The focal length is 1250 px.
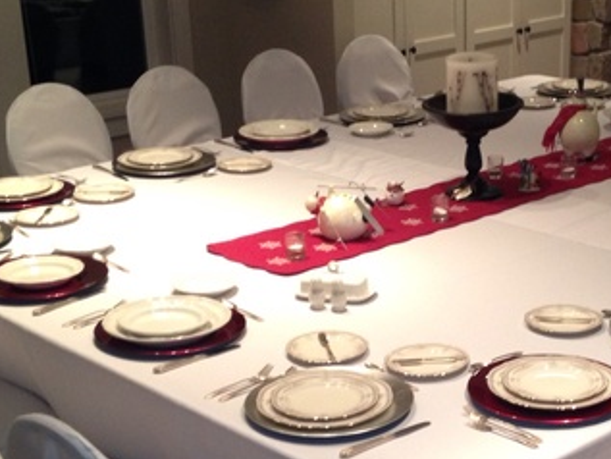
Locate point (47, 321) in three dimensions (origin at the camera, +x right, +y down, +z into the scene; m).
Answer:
(-0.48, 0.18, 2.43)

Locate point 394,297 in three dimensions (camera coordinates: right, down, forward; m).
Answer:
(0.17, 0.13, 2.44)

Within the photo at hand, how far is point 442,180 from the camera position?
127 inches

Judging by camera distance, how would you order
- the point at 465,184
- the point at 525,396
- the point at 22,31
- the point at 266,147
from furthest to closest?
1. the point at 22,31
2. the point at 266,147
3. the point at 465,184
4. the point at 525,396

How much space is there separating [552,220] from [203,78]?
275 centimetres

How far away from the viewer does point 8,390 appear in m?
2.63

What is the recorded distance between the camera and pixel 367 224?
9.06ft

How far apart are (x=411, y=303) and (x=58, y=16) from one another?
2978 mm

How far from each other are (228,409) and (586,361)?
588 millimetres

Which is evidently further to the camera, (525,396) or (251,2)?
(251,2)

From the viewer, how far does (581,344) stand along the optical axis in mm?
2169

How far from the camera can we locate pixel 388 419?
1.89 metres

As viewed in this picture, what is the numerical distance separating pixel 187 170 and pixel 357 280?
42.3 inches

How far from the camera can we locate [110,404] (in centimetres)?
225

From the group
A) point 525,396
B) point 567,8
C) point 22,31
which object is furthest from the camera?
point 567,8

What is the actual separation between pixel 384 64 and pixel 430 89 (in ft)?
3.23

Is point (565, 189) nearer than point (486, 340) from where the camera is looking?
No

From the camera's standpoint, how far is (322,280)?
2422 millimetres

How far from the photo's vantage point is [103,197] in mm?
3172

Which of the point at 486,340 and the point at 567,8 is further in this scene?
the point at 567,8

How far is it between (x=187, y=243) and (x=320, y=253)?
0.32 m

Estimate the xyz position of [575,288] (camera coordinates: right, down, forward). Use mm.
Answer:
(531, 114, 2433)

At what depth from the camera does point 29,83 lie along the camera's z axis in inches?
189
